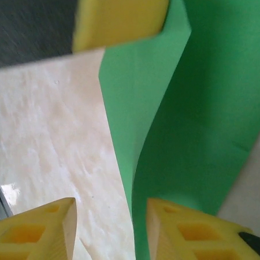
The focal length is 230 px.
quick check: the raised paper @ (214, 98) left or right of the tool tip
Right

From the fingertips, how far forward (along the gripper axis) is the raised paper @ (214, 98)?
Roughly 1.9 cm

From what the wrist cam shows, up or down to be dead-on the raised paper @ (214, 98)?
Up

